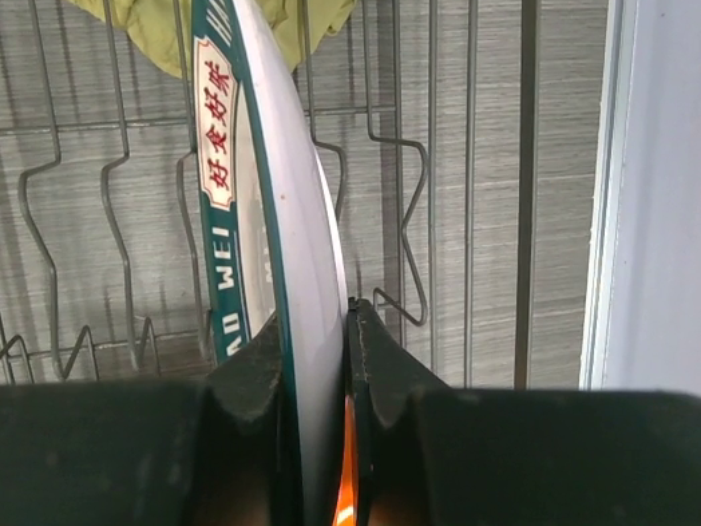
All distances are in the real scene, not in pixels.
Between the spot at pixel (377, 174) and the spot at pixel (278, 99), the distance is 7.8in.
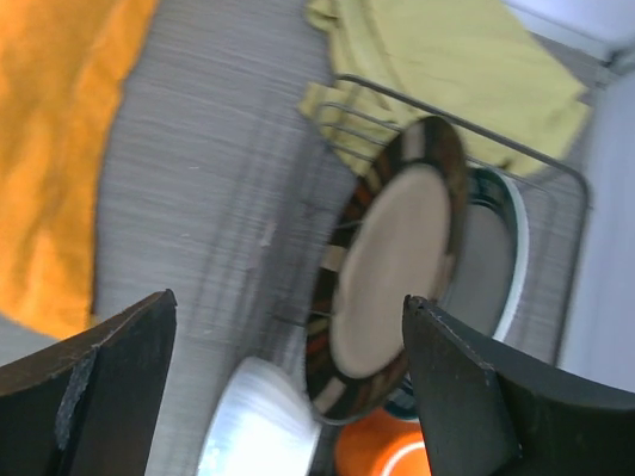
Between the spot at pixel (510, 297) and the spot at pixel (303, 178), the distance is 9.6in.
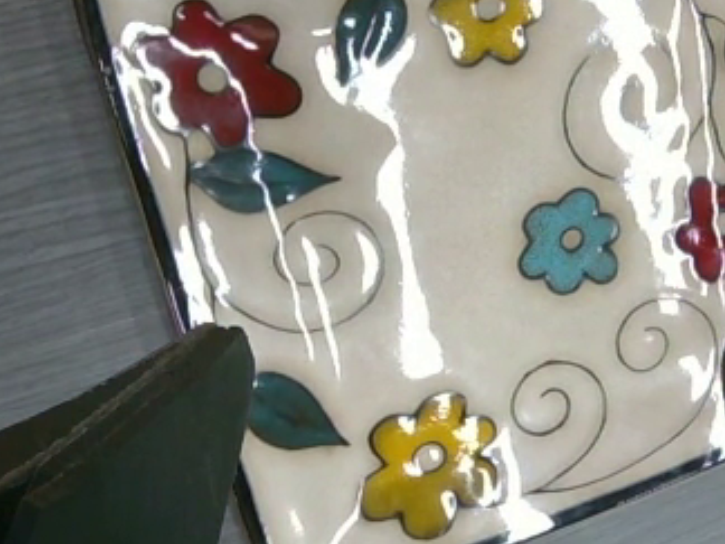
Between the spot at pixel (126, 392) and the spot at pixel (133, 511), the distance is 0.6in.
